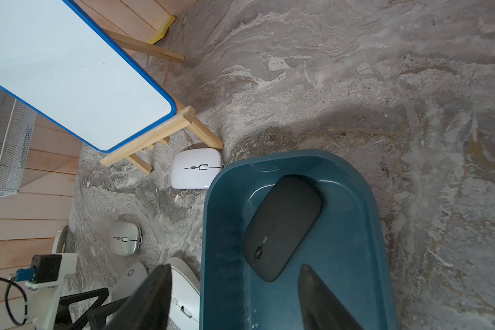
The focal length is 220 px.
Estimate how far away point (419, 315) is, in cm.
17.9
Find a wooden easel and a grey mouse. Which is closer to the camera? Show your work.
Wooden easel: at (185, 119), depth ≈ 27.8 cm
Grey mouse: at (288, 211), depth ≈ 24.1 cm
Comparison: 24.1 < 27.8
Closer: grey mouse
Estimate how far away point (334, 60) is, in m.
0.265
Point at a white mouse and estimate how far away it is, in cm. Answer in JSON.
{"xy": [125, 239], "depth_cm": 42.8}
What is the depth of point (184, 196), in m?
0.379
